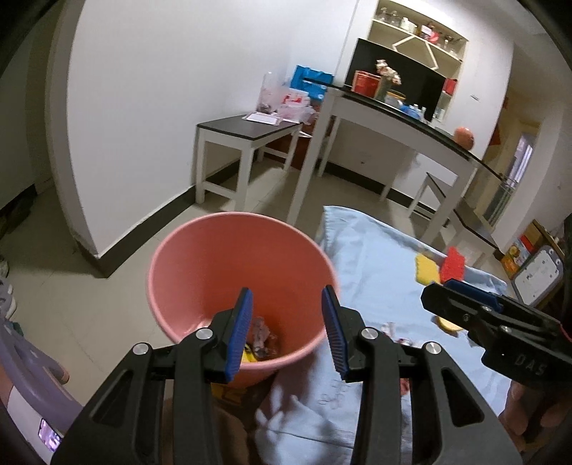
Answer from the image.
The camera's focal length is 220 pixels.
In the comparison between the pink bucket at (229, 272) and the point at (282, 184), the closer to the camera is the pink bucket at (229, 272).
The image puts the point at (421, 169) at a depth of 166cm.
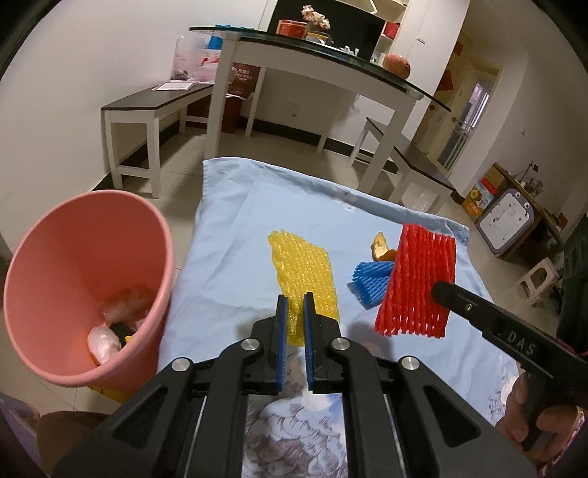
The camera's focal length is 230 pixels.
In the comparison between the point at (119, 325) and the point at (431, 93), the closer to the camera is the point at (119, 325).
The image puts the point at (484, 269) at a depth of 143cm.
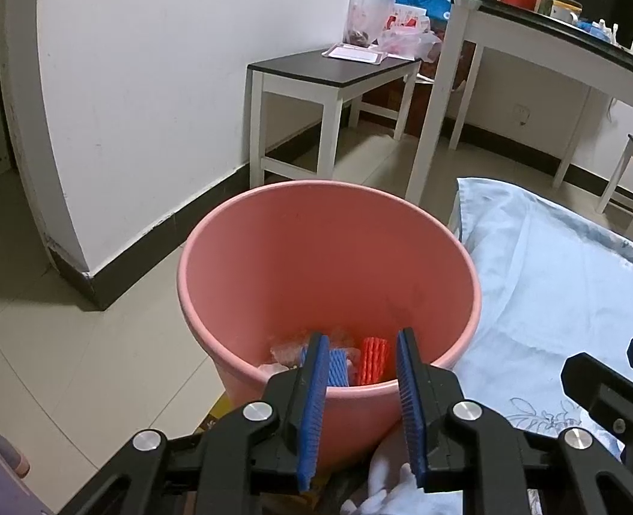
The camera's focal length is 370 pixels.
In the comparison between the low bench at (331, 69) and the point at (167, 30), the closer to the camera is the point at (167, 30).
The image puts the light-blue flowered cloth at (570, 283) at a depth of 32cm.
